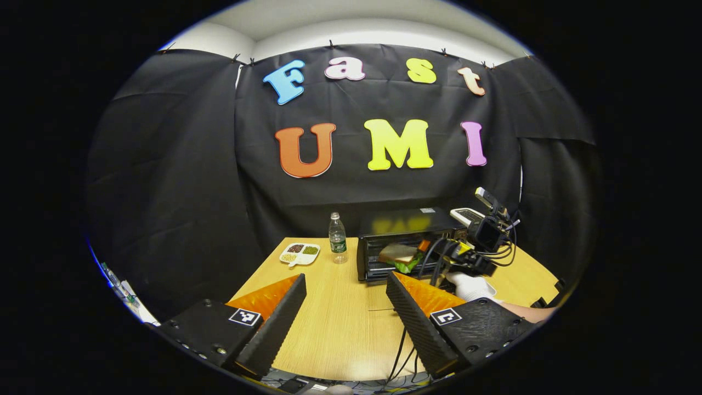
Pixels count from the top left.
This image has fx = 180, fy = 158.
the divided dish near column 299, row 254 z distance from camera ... 25.1 inches
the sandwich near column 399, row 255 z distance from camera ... 19.3 inches
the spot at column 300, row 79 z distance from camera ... 26.4 inches
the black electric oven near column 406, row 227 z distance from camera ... 18.8 inches
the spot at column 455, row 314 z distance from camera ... 2.4 inches
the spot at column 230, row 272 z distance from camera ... 26.1 inches
